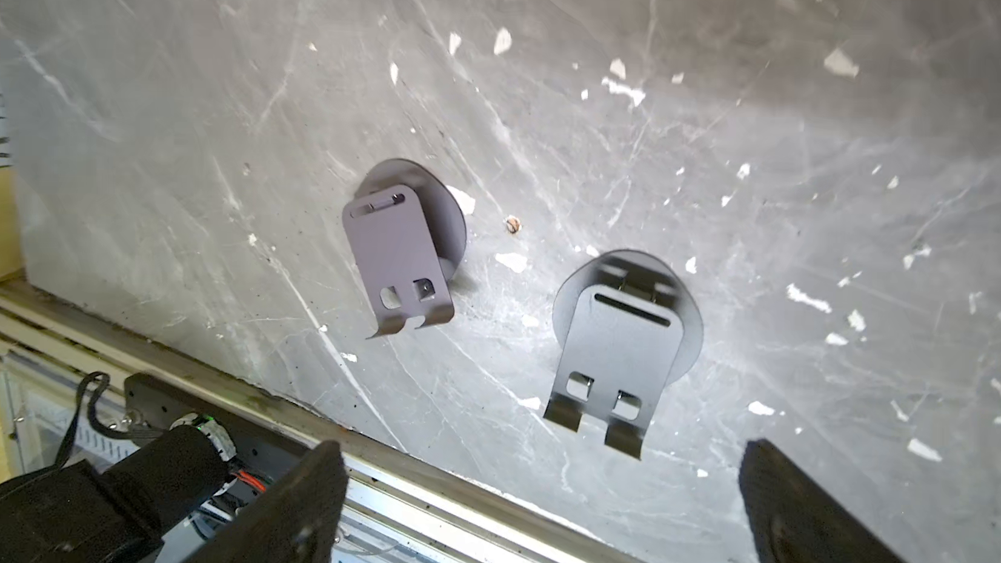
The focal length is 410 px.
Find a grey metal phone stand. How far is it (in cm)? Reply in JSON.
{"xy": [626, 315], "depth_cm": 22.0}
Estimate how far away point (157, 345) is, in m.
0.366
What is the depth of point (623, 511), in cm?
27.1
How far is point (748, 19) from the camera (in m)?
0.196
